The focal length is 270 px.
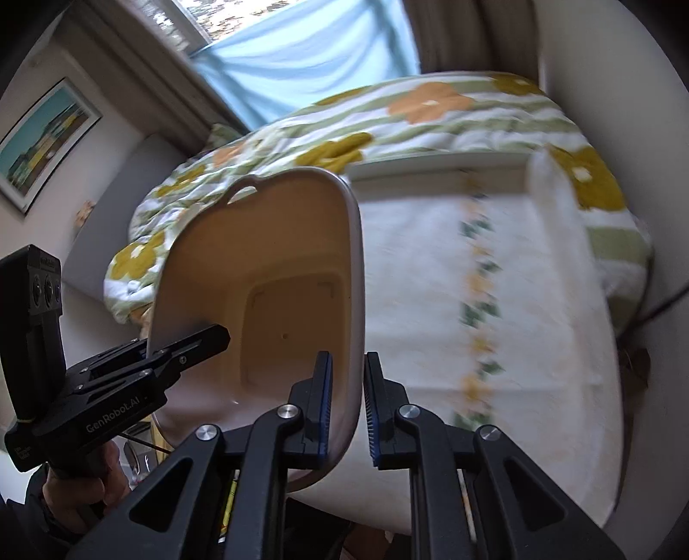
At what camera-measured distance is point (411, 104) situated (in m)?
0.699

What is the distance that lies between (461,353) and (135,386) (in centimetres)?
22.4

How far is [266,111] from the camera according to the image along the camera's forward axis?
125.5cm

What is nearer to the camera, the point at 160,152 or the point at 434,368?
the point at 434,368

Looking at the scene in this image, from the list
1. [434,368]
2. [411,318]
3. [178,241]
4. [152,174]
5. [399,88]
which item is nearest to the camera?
[178,241]

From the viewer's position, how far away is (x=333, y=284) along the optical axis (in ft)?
0.510

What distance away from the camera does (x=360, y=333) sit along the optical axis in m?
0.085

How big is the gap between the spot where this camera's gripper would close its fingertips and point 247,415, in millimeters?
84

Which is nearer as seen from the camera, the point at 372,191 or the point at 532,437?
the point at 532,437

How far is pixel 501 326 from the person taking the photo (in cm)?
19.6

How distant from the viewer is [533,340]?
0.179m

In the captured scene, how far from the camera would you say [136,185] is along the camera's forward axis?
1.033 meters

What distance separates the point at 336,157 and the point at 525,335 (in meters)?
0.721

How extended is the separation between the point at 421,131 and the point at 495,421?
2.392 ft

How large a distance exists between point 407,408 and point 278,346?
0.111m

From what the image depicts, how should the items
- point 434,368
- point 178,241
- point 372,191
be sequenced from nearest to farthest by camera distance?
point 178,241
point 434,368
point 372,191

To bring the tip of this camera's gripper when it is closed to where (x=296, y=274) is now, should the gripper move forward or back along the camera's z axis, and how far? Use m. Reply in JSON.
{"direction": "forward", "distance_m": 0.039}

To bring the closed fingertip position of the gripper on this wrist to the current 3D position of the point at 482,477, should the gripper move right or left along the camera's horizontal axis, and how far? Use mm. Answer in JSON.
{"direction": "right", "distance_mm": 35}

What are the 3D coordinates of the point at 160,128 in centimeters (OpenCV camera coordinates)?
(-115.8, -104.7, 110.2)

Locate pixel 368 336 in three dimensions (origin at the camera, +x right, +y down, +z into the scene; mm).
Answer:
(21, 38, 241)

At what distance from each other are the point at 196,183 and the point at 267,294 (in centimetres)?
112.3

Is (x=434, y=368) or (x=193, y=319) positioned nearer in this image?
(x=193, y=319)

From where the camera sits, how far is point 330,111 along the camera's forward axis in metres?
0.868

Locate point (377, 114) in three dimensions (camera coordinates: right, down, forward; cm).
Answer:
(10.7, -61.8, 74.5)

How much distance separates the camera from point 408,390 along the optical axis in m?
0.204

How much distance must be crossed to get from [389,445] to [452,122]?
0.812 meters

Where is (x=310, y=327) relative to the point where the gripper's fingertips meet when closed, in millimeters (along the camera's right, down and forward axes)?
(-22, -17, 30)
